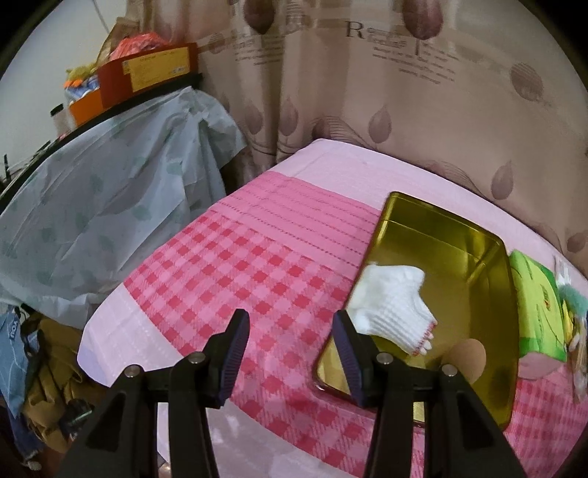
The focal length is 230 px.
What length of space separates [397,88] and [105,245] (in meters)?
0.84

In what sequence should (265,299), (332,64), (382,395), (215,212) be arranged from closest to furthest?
1. (382,395)
2. (265,299)
3. (215,212)
4. (332,64)

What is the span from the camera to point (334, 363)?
0.547ft

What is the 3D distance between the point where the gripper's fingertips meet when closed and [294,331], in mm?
71

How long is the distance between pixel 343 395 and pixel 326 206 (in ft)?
0.81

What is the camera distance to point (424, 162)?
390mm

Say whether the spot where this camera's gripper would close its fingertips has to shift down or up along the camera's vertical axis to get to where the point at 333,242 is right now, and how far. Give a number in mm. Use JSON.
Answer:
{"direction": "up", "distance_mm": 47}

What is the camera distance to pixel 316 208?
1.005ft

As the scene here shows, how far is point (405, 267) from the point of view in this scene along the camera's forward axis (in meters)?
0.18

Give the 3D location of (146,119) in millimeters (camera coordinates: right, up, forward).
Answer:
(-401, 373, 456)

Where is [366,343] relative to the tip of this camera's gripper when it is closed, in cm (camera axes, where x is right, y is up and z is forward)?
(3.2, -0.4, -4.5)

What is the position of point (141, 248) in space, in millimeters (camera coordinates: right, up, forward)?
(-459, 12, 588)

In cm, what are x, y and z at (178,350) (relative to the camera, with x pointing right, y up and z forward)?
(-10.3, -9.0, 17.6)

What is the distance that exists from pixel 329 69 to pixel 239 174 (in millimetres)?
528

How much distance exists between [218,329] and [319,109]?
1.663 ft

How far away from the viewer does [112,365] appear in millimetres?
156

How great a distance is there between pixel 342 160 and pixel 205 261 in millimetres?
322

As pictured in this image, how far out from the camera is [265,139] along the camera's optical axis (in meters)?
0.50

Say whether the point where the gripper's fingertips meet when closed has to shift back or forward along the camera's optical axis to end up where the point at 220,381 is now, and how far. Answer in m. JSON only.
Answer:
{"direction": "back", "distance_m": 0.064}

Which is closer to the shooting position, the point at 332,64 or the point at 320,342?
the point at 320,342

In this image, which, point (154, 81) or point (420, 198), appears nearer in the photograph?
point (420, 198)

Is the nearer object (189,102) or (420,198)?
(420,198)

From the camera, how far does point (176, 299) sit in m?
0.21

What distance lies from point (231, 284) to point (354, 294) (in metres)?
0.12

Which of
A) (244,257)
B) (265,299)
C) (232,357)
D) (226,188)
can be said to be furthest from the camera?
(226,188)

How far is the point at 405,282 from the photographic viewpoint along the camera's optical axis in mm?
173

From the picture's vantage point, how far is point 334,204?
1.024 ft
